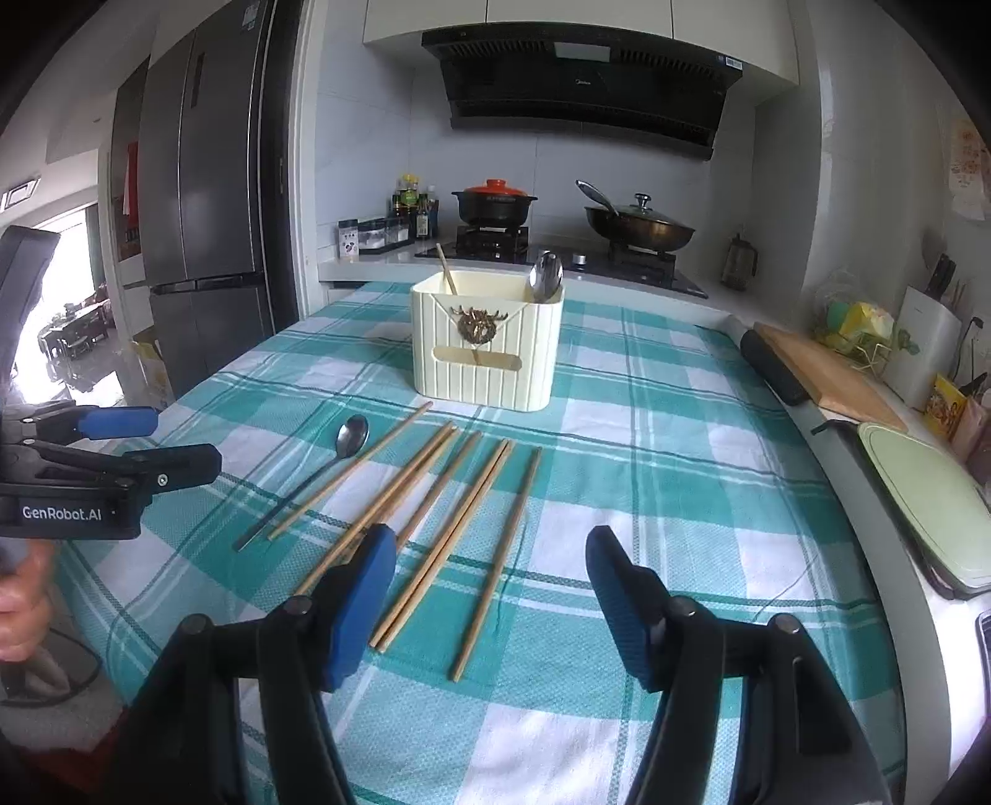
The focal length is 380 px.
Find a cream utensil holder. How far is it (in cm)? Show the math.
Pixel: (483, 345)
Edge pixels: (412, 330), (557, 346)
Span in the image = sqrt((557 - 412)**2 + (346 - 330)**2) = 146 px
Physical span ~ 15.6 cm
Distance = focal length * physical span / span in the image = 380 * 15.6 / 146 = 40.6 cm
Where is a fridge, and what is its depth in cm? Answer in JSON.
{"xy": [211, 238], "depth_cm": 84.8}
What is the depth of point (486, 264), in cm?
85.7
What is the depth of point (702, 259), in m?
1.117
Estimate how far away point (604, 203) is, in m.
0.746
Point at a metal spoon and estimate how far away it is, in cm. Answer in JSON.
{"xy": [352, 434], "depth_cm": 35.2}
